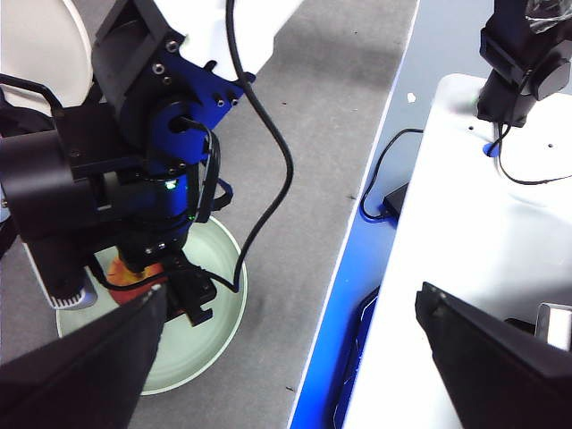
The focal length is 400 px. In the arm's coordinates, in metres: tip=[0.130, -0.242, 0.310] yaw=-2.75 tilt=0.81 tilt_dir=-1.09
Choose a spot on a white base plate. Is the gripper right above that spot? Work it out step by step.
White base plate: pixel (189, 349)
Spot straight below the gripper: (321, 373)
Error right in the image ≈ -0.136 m
Error up in the image ≈ 0.025 m
Image right, in the arm's axes = (cos(yaw), sin(yaw)) = (cos(-2.75), sin(-2.75)) = (-0.924, -0.382)
Image up, in the arm's axes = (-sin(yaw), cos(yaw)) = (0.382, -0.924)
Move = error right × image right + error up × image up = -0.136 × (-0.924, -0.382) + 0.025 × (0.382, -0.924) = (0.135, 0.029) m
New position = tip + move = (0.130, -0.242) + (0.135, 0.029) = (0.265, -0.213) m
Length of the move = √(0.135² + 0.029²) = 0.138 m
Lined up (within 0.02 m)? 0.138 ≥ 0.02, so no
